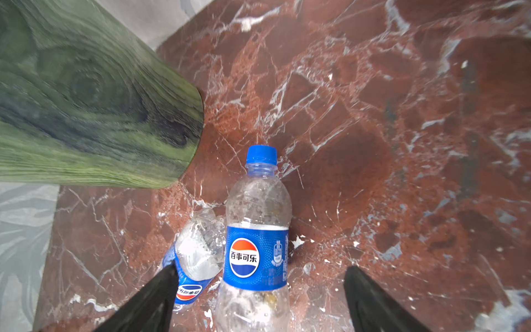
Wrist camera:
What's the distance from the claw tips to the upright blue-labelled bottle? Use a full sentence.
The distance separating the upright blue-labelled bottle from the fingertips is 5.2 centimeters.
